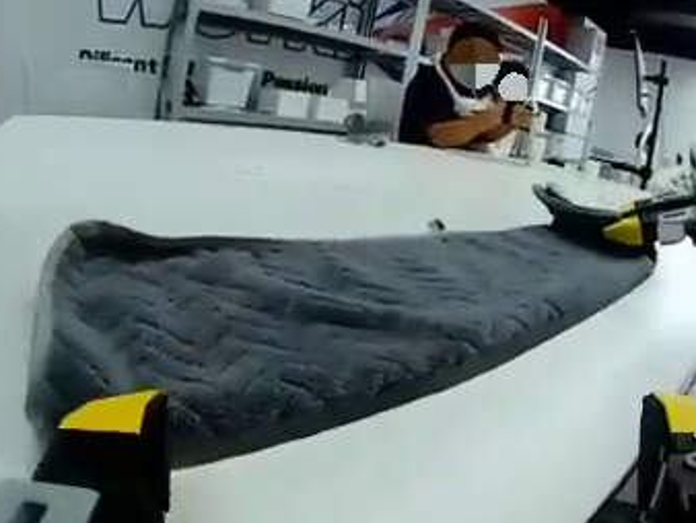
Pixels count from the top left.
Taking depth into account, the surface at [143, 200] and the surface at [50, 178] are 14.5 cm apart.
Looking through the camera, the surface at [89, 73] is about 209.4 cm away.
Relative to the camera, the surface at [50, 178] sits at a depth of 41.3 cm.
